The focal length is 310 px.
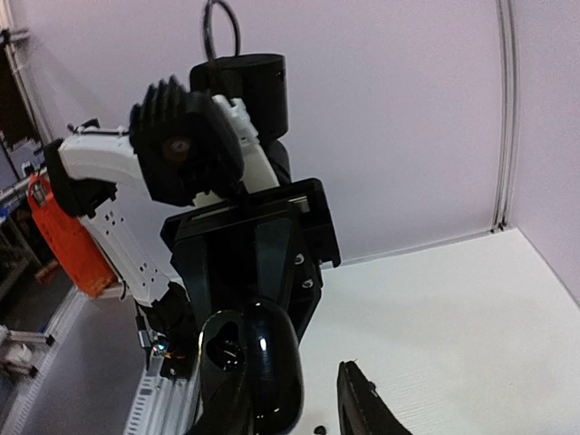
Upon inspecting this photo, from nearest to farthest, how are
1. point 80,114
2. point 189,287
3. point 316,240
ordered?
point 189,287
point 316,240
point 80,114

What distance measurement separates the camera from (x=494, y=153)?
0.588m

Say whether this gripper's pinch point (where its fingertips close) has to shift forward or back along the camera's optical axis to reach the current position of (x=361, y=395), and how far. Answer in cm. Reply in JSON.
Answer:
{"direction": "back", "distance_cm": 2.3}

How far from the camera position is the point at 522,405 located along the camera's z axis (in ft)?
1.012

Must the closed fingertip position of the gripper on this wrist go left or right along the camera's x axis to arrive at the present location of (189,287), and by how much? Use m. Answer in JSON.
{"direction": "left", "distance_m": 0.051}

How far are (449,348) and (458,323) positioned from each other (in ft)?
0.184

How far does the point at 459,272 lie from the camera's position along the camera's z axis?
0.568m

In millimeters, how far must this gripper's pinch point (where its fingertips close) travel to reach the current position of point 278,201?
97

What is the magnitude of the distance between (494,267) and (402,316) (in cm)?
23.3

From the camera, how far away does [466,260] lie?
1.930 feet

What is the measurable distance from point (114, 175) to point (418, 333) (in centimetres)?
52.0

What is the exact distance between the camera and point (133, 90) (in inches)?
20.63

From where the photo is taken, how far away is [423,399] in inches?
15.01

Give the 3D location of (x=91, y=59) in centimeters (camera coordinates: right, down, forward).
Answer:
(-40.8, -32.0, 48.2)

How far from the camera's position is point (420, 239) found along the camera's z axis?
0.713 m

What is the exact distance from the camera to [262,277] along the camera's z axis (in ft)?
0.449

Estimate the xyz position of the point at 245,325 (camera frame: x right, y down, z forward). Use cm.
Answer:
(-1.5, 3.7, 9.9)

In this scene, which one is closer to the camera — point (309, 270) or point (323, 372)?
point (309, 270)

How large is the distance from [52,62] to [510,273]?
107.5 cm

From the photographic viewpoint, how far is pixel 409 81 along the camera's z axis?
518 millimetres

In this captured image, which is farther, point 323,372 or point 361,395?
point 323,372

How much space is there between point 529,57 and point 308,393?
73.0 cm

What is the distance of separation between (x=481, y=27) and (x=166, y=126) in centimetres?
63.8

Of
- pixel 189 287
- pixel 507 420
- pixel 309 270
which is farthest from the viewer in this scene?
pixel 507 420

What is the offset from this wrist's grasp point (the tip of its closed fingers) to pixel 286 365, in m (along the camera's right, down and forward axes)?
(-0.003, -0.007, -0.006)

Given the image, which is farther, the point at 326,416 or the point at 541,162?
the point at 541,162

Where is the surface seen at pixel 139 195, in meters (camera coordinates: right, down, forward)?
(-0.359, -0.050, 0.669)
